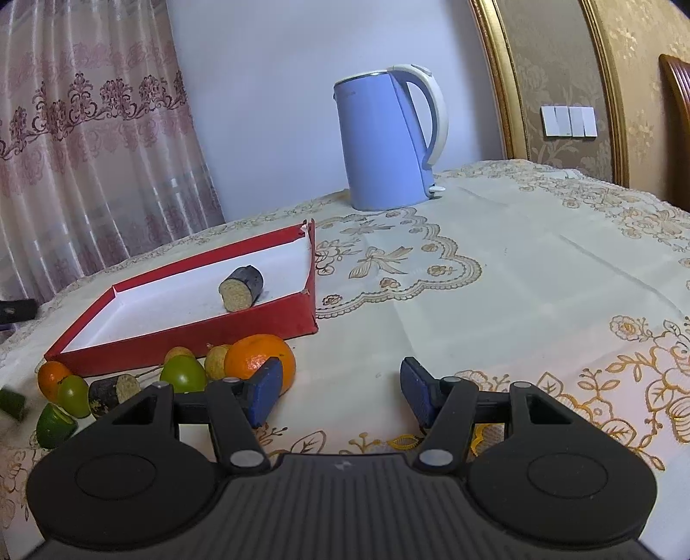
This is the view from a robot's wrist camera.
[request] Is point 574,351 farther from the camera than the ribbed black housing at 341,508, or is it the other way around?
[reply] Point 574,351.
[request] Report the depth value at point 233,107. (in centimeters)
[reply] About 113.6 centimeters.
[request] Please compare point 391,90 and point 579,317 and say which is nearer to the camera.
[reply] Point 579,317.
